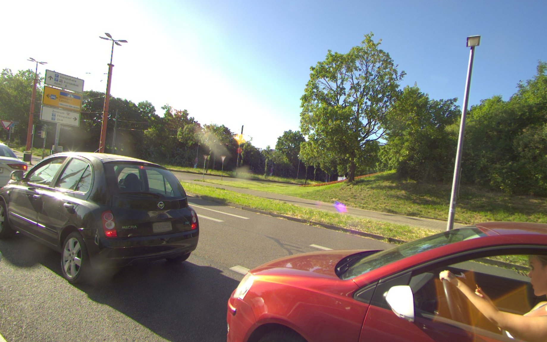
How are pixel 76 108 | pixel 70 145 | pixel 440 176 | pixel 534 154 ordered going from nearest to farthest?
pixel 534 154 → pixel 440 176 → pixel 76 108 → pixel 70 145

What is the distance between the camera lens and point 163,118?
246 ft

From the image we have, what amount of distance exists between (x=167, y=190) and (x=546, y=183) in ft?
65.1

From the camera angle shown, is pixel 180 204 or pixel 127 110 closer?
pixel 180 204

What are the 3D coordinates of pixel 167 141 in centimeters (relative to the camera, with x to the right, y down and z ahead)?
(-2541, -671, 7083)

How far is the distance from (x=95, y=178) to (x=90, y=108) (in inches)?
2856

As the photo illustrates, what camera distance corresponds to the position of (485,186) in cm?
1762

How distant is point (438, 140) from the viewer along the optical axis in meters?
19.9

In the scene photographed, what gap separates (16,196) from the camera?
4414mm

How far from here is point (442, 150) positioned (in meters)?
19.9

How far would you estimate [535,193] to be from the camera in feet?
52.2

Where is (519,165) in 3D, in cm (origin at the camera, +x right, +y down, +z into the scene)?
(1412, -28, 1664)

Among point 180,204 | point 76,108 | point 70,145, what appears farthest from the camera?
point 70,145

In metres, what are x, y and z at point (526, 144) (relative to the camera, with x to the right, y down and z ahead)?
(14.50, -1.46, 16.70)

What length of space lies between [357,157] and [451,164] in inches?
238

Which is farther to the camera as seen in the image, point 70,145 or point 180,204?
point 70,145

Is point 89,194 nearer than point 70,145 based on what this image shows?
Yes

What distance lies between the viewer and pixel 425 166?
20.5m

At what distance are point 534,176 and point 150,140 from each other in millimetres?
73481

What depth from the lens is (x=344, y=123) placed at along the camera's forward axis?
20279mm

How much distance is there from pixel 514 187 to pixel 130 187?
19.6 metres

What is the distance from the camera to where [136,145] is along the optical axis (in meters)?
69.9

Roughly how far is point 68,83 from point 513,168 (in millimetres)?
28855
